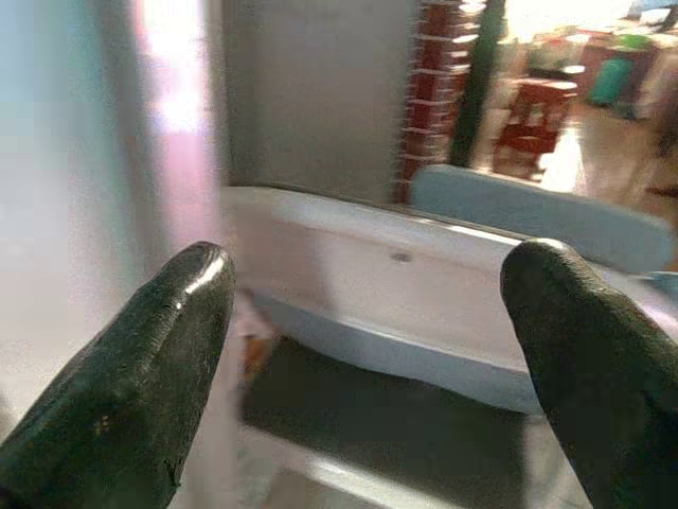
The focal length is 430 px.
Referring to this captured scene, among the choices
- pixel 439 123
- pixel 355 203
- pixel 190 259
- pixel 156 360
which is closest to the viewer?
pixel 156 360

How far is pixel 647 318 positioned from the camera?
0.07m

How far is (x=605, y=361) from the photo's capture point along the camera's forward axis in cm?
6.8

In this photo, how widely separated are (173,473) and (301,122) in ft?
2.83

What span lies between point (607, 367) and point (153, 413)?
7.0 centimetres

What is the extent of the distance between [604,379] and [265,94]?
2.951ft

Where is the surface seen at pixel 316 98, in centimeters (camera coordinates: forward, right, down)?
(85.4, -4.6, -30.1)

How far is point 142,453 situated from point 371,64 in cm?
83.4

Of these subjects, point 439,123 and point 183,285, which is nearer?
point 183,285

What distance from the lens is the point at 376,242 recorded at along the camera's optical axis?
0.29m

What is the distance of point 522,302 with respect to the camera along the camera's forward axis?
9.4cm

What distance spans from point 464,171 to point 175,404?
0.67 meters

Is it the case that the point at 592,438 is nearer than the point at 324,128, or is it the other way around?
the point at 592,438

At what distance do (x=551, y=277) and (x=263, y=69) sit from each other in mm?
881

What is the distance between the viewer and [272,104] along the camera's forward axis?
2.893 feet

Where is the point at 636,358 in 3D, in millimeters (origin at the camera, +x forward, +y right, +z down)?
(63, 44, 16)

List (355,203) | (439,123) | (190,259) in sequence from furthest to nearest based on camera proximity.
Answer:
(439,123), (355,203), (190,259)

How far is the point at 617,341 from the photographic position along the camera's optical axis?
6.6 cm

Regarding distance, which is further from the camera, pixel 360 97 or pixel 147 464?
pixel 360 97

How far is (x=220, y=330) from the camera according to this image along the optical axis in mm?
90

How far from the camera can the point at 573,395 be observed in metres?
0.07

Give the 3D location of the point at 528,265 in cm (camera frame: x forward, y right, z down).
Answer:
(9.2, 4.1, 0.3)

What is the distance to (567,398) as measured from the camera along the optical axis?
76mm
